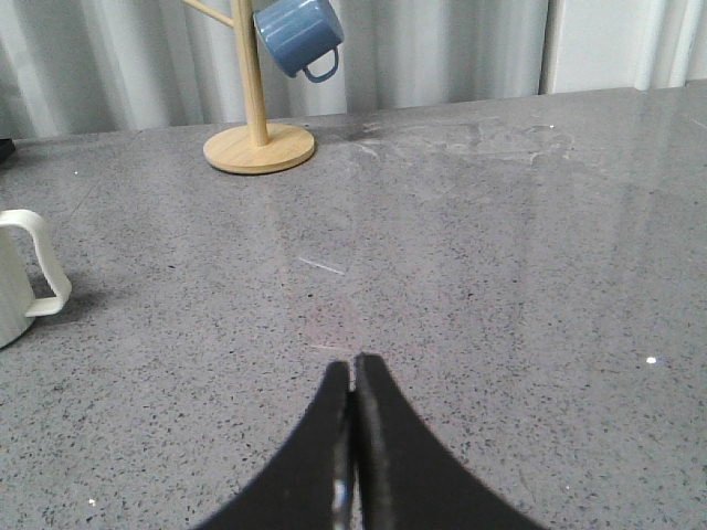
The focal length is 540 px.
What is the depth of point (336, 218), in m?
0.490
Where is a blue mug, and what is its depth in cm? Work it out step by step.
Location: (298, 30)
Edges: (272, 56), (338, 20)
Span in the image = √((338 − 272)² + (56 − 20)²) = 75 px
Physical span ≈ 7.9 cm
Distance = focal length × physical span / span in the image = 540 × 7.9 / 75 = 56.9 cm
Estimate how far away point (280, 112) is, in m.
0.755
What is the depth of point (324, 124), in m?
0.708
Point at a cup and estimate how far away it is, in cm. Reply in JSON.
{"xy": [20, 306], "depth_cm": 36.8}
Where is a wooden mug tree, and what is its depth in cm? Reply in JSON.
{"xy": [256, 148], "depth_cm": 61.3}
